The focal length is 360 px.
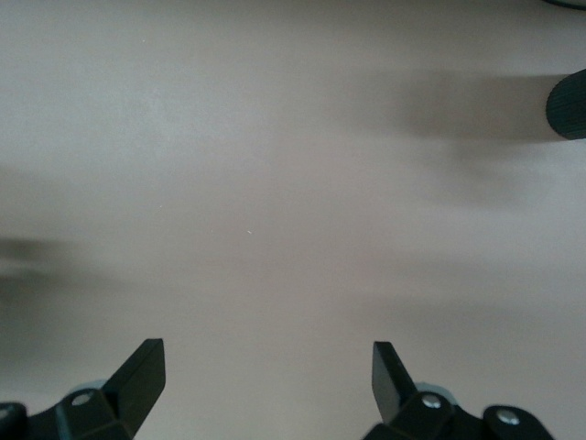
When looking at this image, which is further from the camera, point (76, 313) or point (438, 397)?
point (76, 313)

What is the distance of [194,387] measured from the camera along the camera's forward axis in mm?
615

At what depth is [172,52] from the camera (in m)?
0.54

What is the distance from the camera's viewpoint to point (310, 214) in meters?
0.56

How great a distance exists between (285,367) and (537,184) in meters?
0.50

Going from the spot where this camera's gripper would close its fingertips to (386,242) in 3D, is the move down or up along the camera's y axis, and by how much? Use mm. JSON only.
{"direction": "up", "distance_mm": 26}

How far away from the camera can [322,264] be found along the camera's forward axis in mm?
574

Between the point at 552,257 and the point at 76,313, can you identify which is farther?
the point at 76,313

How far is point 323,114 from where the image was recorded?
54.1cm

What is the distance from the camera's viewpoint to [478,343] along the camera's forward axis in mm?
580

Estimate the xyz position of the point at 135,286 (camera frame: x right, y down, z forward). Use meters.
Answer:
(-0.269, 0.110, 0.595)

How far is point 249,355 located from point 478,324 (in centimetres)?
38.3

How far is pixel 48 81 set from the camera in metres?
0.55

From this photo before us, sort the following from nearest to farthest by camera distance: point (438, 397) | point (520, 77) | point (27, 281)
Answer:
point (438, 397)
point (520, 77)
point (27, 281)

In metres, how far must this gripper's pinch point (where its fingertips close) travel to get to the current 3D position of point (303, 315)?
0.43

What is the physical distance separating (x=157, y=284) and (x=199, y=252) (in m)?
0.09

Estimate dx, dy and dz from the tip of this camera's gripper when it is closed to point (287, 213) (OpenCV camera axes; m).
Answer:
(-0.002, -0.073, 0.401)

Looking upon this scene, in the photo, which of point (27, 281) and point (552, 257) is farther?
point (27, 281)

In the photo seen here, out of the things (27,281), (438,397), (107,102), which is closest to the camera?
(438,397)

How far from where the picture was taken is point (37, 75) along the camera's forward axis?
21.78 inches

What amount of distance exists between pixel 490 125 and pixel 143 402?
0.57 metres

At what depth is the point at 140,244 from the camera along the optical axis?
0.58 metres

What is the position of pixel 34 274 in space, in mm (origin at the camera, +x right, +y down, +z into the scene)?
(-447, 91, 600)

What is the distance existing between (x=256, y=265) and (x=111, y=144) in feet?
0.99

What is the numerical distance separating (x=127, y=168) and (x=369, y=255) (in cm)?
41.2

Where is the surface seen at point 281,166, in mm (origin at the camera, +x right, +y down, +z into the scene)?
(-22, -86, 555)

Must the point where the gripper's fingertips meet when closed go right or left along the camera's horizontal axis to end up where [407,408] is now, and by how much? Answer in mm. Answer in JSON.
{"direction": "right", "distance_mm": 44}
